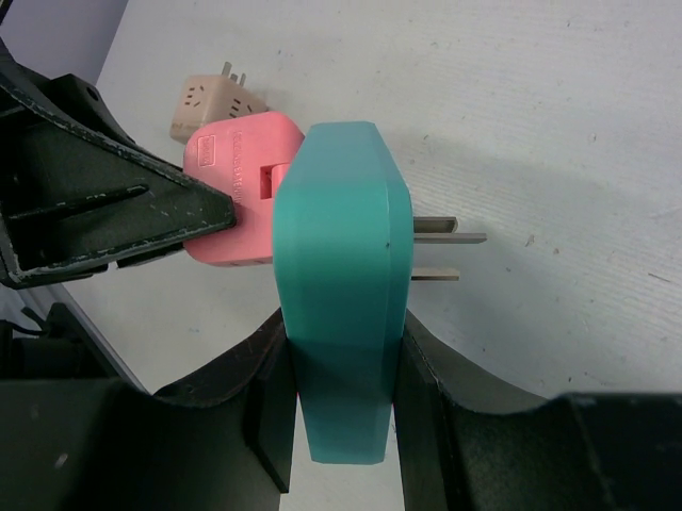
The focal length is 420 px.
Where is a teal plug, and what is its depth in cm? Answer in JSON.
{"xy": [342, 215], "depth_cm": 9.0}
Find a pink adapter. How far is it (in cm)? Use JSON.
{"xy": [242, 154], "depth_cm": 18.0}
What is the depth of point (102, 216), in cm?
16.4
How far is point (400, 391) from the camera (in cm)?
11.4
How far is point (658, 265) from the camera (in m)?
0.202
